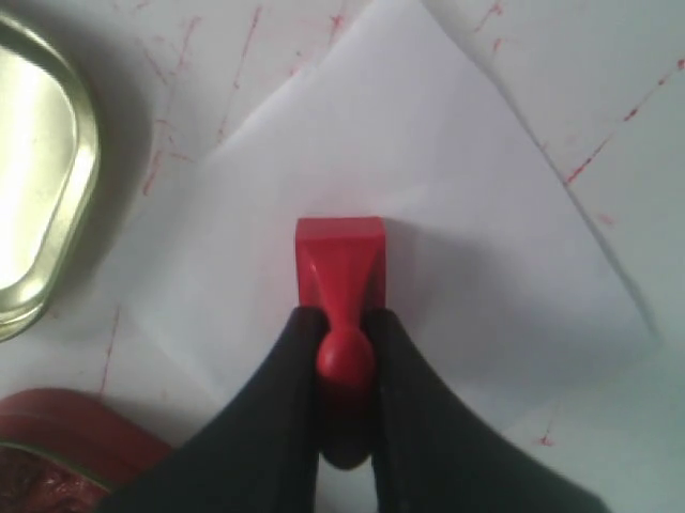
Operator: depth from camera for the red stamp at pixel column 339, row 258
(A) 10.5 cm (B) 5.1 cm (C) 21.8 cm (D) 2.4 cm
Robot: A
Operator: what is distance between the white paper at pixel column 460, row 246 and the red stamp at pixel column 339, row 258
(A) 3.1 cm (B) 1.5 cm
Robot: A
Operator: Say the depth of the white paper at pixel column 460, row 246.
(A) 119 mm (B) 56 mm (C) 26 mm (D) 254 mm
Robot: A
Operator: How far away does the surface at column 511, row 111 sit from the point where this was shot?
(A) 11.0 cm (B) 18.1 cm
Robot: A
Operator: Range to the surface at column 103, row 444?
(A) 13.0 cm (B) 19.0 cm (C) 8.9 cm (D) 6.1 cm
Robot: A
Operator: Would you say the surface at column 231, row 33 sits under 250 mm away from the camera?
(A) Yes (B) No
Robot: A
